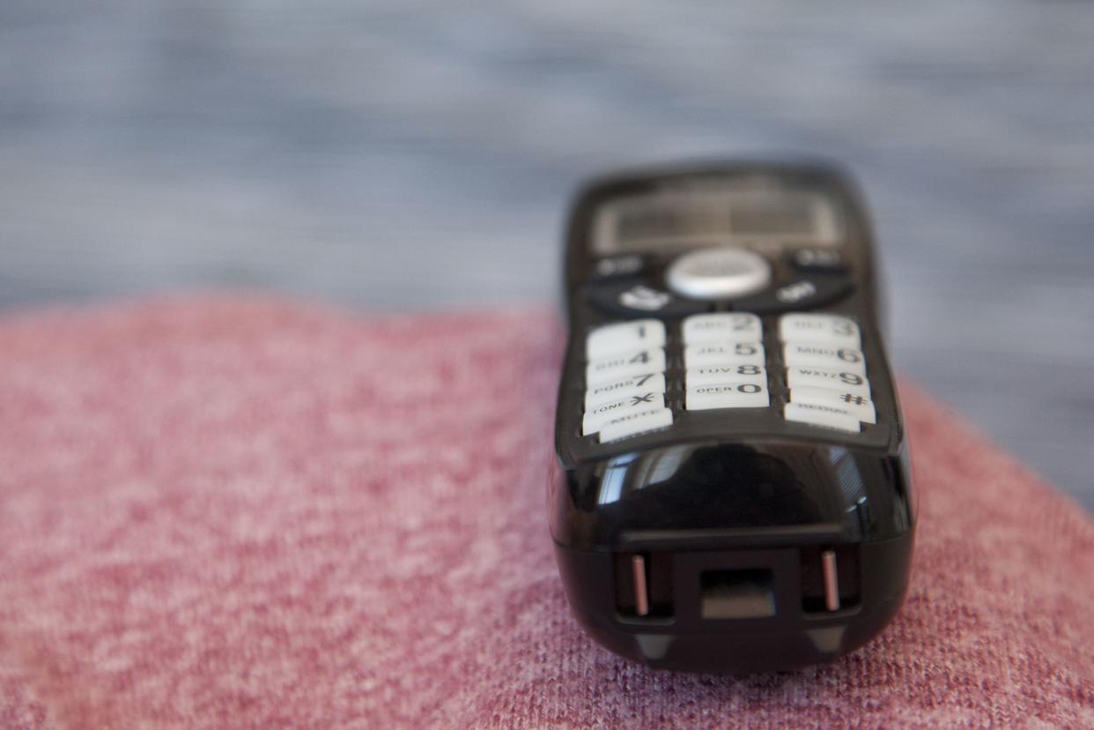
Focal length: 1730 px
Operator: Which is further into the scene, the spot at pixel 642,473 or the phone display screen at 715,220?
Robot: the phone display screen at 715,220
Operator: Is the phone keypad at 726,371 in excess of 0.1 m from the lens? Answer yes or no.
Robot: yes
